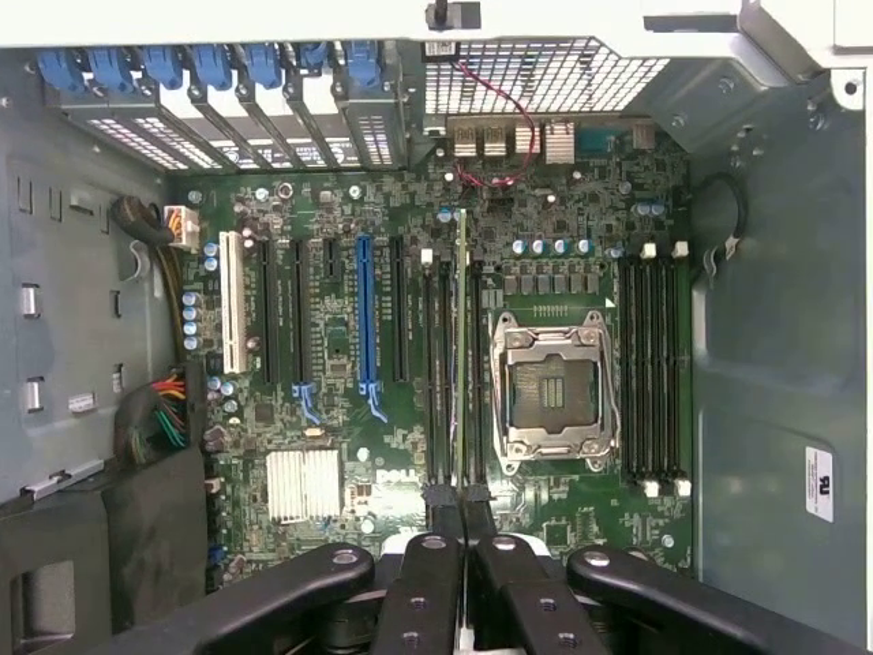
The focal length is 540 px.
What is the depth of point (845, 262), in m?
0.210
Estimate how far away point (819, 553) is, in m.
0.235
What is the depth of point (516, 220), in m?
0.341
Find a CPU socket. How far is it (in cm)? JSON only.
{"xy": [555, 412], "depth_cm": 34.1}
